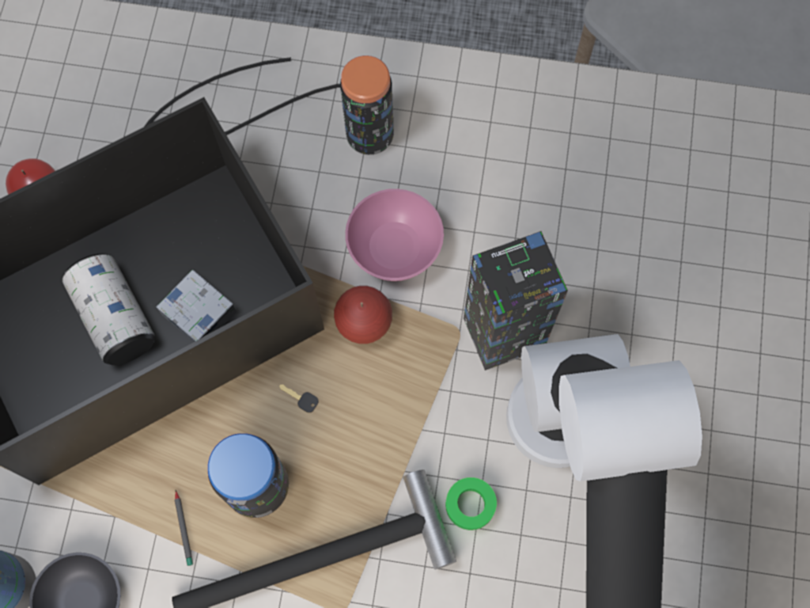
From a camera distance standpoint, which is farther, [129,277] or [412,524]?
[129,277]

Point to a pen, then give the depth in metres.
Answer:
(183, 530), 1.275 metres

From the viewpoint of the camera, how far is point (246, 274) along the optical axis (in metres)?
1.378

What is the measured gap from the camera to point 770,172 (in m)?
1.424

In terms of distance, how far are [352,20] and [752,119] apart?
50.40 inches

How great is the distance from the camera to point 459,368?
1.345 m

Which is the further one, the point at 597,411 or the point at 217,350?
the point at 217,350

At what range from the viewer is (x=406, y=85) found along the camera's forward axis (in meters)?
1.467

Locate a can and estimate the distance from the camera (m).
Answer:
[108,309], 1.295 m

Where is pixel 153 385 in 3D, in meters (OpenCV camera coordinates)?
(-0.273, 0.088, 1.211)

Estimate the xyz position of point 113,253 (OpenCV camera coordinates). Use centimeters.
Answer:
(-36.3, -6.3, 138.8)

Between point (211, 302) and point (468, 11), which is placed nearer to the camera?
point (211, 302)

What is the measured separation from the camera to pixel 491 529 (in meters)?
1.284

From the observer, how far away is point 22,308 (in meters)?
1.366

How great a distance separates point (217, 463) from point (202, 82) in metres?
0.545

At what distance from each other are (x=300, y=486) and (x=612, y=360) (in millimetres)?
404

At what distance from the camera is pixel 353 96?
4.256 feet

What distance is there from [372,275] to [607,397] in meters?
0.489

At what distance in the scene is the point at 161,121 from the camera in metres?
1.259
